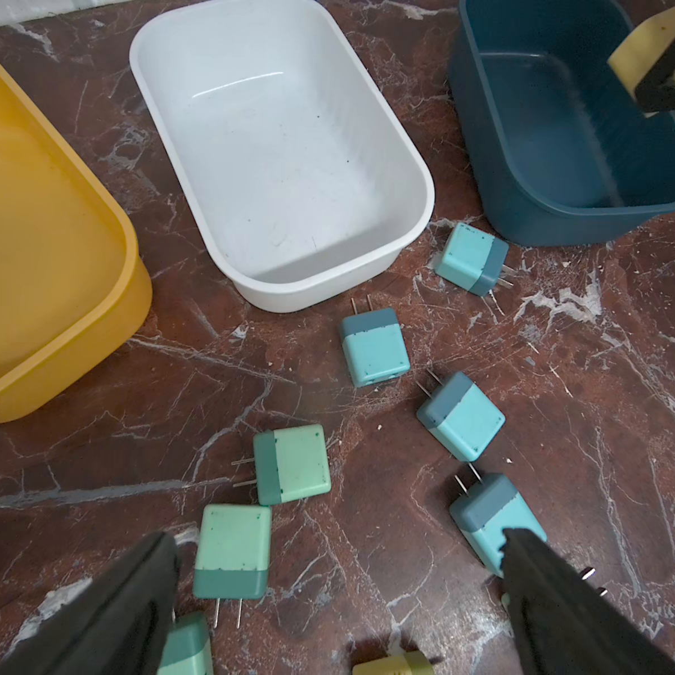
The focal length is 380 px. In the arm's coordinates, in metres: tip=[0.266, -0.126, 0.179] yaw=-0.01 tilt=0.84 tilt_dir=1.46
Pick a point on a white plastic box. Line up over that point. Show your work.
White plastic box: pixel (300, 167)
Where the gripper would land: (310, 513)
Error right in the picture: about -0.014 m
Error up in the picture: about 0.266 m
Picture right, in the arm's axes = (cos(yaw), sin(yaw)) = (cos(-0.01), sin(-0.01)) = (1.000, -0.010)
Picture up, in the arm's axes = (-sin(yaw), cos(yaw)) = (0.010, 1.000)
Move = error right * picture right + error up * picture up = -0.014 * (1.000, -0.010) + 0.266 * (0.010, 1.000) = (-0.011, 0.266) m
New position = tip + move = (0.266, -0.126) + (-0.011, 0.266) = (0.255, 0.140) m
Length of the move = sqrt((-0.011)^2 + 0.266^2) = 0.266 m
Lined up before moving (within 0.02 m)? 0.266 >= 0.02, so no
